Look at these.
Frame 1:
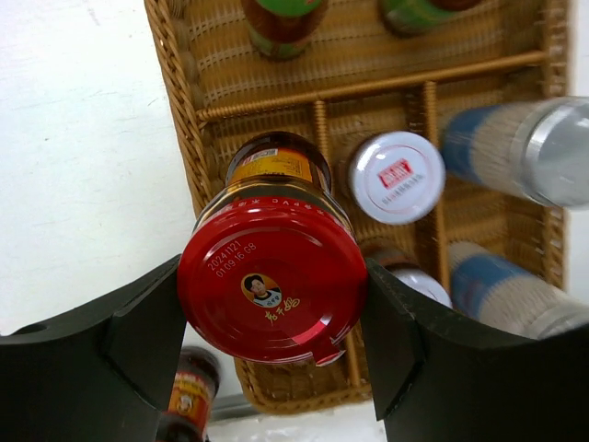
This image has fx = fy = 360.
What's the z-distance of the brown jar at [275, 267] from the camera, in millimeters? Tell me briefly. The camera is 115 mm from the brown jar at [275, 267].
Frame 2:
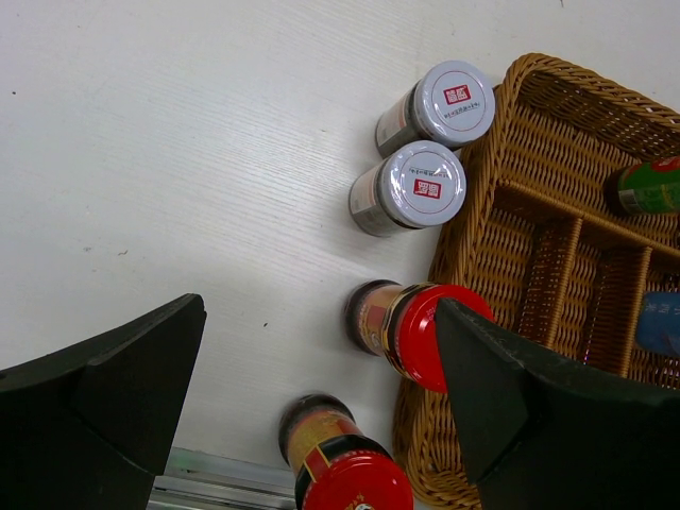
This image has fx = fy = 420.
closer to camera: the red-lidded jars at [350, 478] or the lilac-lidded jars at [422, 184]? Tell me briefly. The red-lidded jars, I think.
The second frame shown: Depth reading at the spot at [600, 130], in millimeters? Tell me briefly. 424 mm, roughly.
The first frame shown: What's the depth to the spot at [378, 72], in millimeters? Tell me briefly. It's 311 mm away.
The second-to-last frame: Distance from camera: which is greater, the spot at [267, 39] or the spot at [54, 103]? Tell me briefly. It would be the spot at [54, 103].
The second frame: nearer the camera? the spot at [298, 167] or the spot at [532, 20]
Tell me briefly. It looks like the spot at [298, 167] is nearer.
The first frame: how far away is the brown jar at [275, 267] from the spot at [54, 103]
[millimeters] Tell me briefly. Just about 302 mm.
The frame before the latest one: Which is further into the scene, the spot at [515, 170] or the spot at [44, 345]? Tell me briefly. The spot at [515, 170] is the more distant one.
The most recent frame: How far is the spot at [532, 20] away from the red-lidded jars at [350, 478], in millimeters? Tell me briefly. Straight line: 468 mm.
